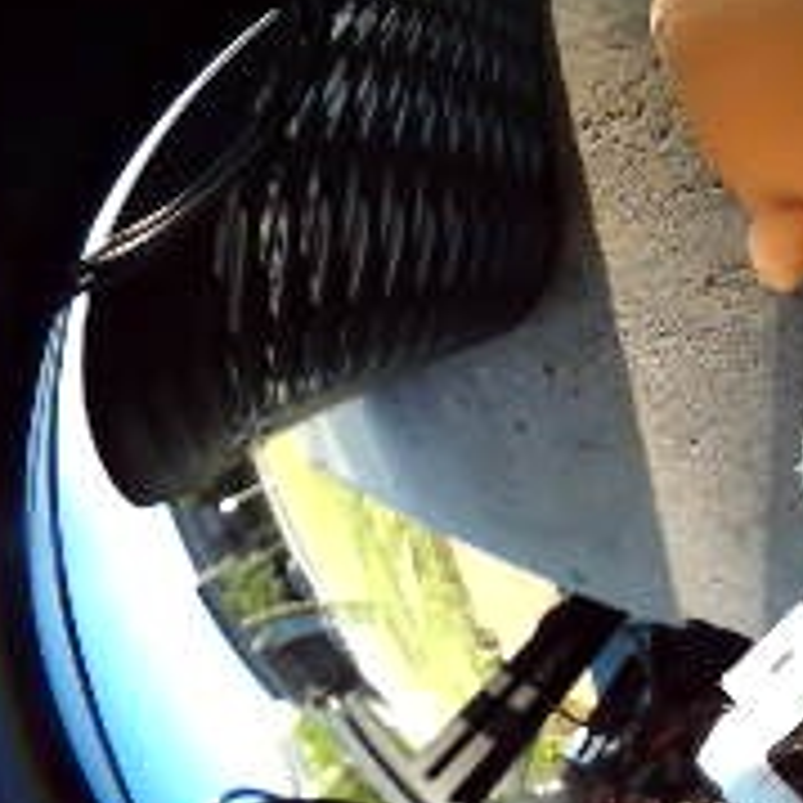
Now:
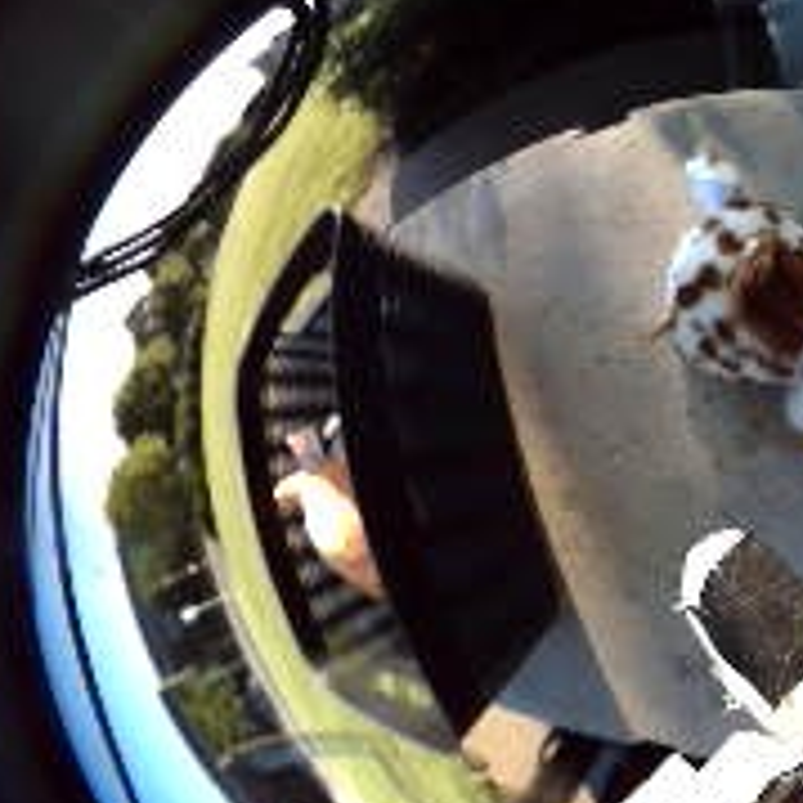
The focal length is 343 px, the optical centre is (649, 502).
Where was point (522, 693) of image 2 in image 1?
[491, 509]
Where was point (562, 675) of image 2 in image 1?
[556, 458]
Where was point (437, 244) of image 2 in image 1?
out of view
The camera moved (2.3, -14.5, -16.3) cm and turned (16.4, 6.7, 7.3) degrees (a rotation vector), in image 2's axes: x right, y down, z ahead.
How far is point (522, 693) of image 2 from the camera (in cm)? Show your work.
Same point in image 1: (491, 509)
Lens distortion: too large to triangulate
Depth ≈ 35.7 cm
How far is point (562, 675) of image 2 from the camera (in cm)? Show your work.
Same point in image 1: (556, 458)
Lens distortion: too large to triangulate
Depth ≈ 32.3 cm
